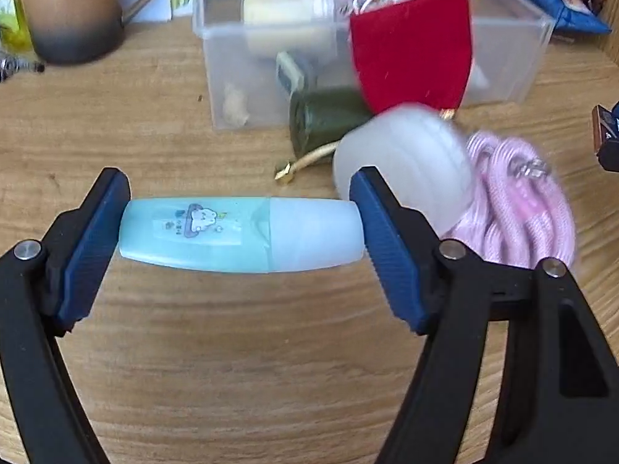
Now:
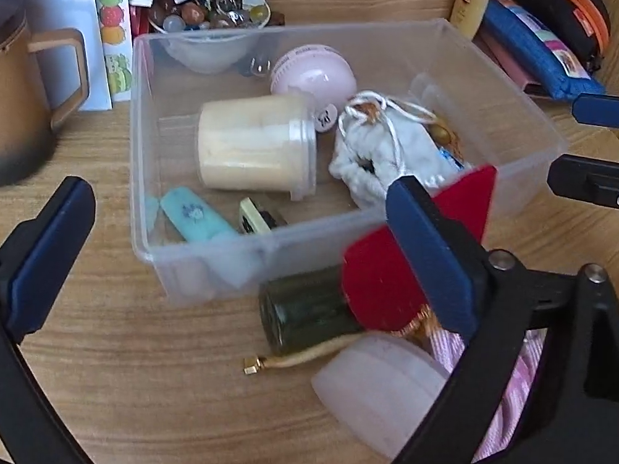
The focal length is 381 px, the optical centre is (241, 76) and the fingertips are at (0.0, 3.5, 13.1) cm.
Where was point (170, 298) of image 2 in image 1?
[214, 122]
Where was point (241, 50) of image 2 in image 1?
out of view
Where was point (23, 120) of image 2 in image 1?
[102, 3]
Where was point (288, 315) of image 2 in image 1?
[315, 115]
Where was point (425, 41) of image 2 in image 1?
out of view
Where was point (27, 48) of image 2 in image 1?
out of view
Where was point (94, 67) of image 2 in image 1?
out of view
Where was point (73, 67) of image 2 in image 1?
out of view
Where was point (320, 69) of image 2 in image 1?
out of view
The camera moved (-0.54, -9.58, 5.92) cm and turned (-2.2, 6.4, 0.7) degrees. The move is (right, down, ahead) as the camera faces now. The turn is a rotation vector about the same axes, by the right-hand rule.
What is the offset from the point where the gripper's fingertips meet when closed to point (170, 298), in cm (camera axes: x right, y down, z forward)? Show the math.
Same point in image 1: (214, 122)
Lens distortion: too large to triangulate
Estimated depth ≈ 16.9 cm
Right of the camera ≈ -3.6 cm
Down from the camera ≈ 11.4 cm
Offset = (right, down, depth) - fingertips = (-3.6, 11.4, 16.9) - (0.0, 3.5, 13.1) = (-3.6, 7.9, 3.8) cm
Between the fingers? no
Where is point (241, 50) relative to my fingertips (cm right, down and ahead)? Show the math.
Same point in image 1: out of view, so can't triangulate
Estimated depth ≈ 26.8 cm
Right of the camera = (x - centre x) * depth / focal length = (241 - 241) * 26.8 / 381 = 0.0 cm
Down from the camera = (y - centre y) * depth / focal length = (50 - 76) * 26.8 / 381 = -1.8 cm
Offset = (right, down, depth) - fingertips = (0.0, -1.8, 26.8) - (0.0, 3.5, 13.1) = (0.0, -5.3, 13.7) cm
Between the fingers? no
